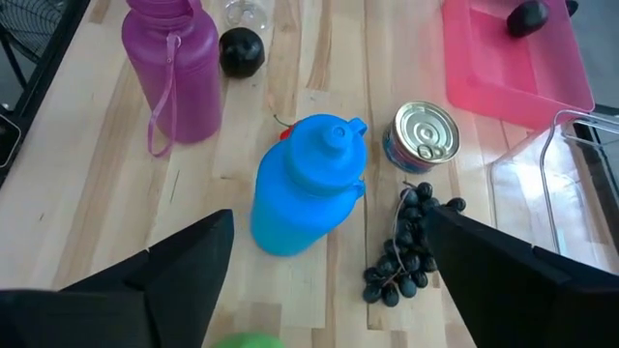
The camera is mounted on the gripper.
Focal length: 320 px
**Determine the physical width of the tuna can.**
0.081 m

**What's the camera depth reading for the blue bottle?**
0.179 m

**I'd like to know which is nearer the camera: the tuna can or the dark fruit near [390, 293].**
The dark fruit

